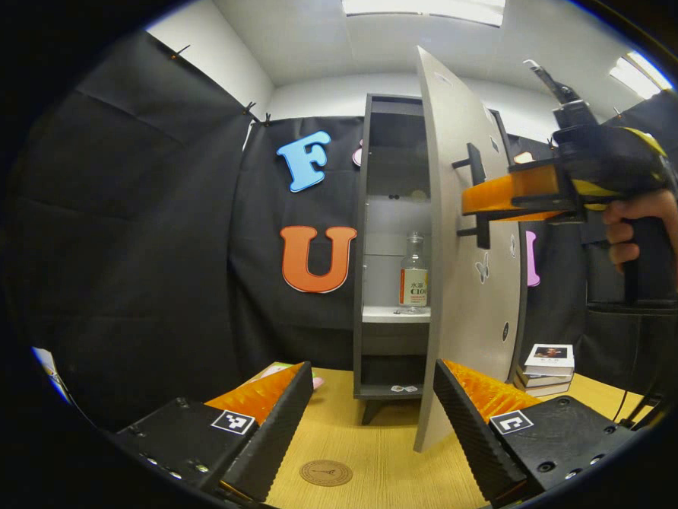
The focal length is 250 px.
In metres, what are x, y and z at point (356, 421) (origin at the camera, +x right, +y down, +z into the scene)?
(0.022, 0.477, 0.477)

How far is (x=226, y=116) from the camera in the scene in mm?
844

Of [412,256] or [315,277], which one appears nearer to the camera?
[412,256]

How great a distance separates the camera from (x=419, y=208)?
2.342 feet

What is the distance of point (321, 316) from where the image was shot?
2.955ft

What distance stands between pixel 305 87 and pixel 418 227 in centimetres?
173.4

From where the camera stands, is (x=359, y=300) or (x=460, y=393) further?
(x=359, y=300)

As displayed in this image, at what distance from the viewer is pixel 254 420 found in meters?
0.073

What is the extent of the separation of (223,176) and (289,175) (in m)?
0.298

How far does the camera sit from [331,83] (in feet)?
4.825

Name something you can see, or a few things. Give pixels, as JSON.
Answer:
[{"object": "round cork coaster", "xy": [327, 472]}, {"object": "table", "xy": [382, 467]}, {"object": "grey cabinet", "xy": [369, 208]}, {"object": "clear bottle", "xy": [413, 274]}]

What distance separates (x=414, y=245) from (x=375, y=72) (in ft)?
6.143

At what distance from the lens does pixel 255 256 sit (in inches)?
38.17

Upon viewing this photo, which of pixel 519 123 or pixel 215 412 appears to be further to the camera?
pixel 519 123

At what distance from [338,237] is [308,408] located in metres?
0.682

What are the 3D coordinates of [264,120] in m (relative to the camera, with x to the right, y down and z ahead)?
(-0.448, -0.832, 1.124)

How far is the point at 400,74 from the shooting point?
4.502 ft

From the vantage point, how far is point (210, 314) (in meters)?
0.846
